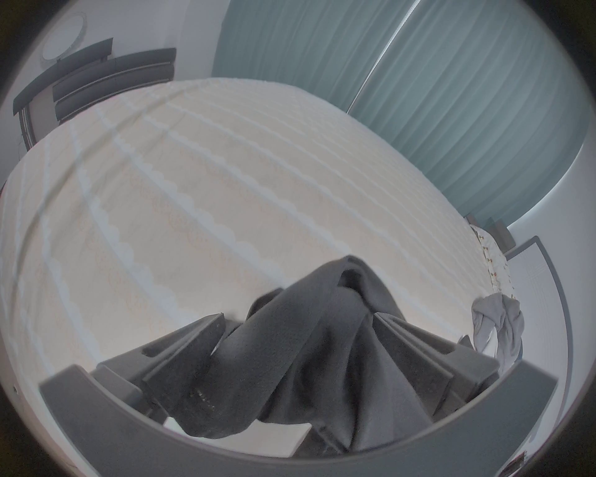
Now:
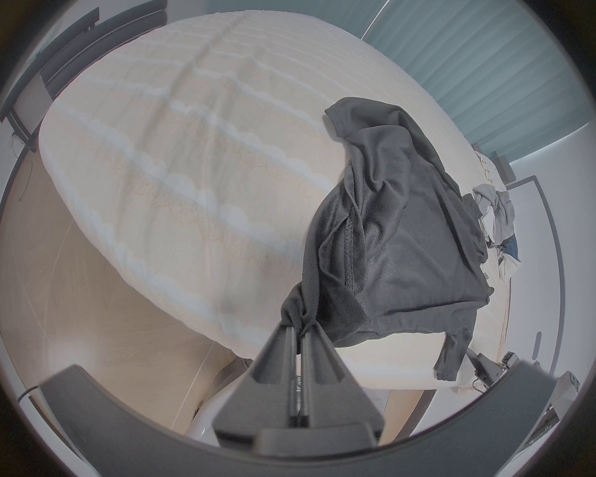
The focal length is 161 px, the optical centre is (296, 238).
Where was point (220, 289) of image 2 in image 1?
out of view
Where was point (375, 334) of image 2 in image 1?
out of view
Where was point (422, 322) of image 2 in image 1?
out of view
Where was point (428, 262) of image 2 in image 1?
out of view
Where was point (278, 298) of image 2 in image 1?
out of view
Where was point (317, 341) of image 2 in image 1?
on the gripper
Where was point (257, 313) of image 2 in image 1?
out of view
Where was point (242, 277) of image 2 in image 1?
out of view
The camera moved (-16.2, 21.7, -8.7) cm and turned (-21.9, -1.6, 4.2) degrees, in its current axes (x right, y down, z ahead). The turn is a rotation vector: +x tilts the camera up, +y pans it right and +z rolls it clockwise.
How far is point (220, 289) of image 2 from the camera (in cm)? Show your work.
Match in image 1: out of view, so can't triangulate
Estimated depth: about 10.7 cm
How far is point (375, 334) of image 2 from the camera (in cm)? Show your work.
Match in image 1: out of view, so can't triangulate
Estimated depth: about 13.4 cm
